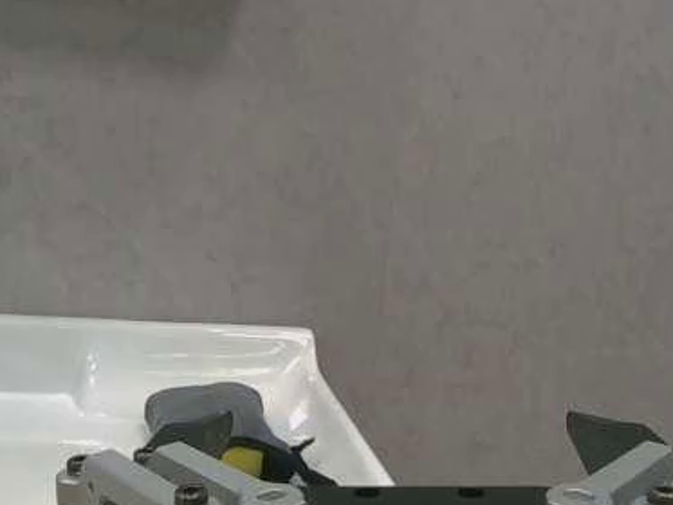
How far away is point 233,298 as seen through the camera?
730 millimetres

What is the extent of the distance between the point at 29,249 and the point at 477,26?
50.6cm

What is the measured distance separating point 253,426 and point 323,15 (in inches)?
16.31

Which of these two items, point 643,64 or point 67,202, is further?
point 643,64

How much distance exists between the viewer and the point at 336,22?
71.7 centimetres

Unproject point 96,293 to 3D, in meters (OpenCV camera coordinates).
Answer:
(-0.233, 0.040, 0.698)

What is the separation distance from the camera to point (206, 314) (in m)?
0.726

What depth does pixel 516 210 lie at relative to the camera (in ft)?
2.600

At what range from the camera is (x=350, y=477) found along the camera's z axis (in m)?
0.491

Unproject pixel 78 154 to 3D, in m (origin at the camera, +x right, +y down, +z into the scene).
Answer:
(-0.242, -0.092, 0.677)

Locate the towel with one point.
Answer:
[204, 417]

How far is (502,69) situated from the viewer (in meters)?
0.766

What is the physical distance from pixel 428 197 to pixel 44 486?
45.9 cm

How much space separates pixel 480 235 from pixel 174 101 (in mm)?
355

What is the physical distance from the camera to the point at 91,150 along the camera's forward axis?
67.9 cm

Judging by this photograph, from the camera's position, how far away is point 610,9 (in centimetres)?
78.7

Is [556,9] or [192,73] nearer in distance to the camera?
[192,73]
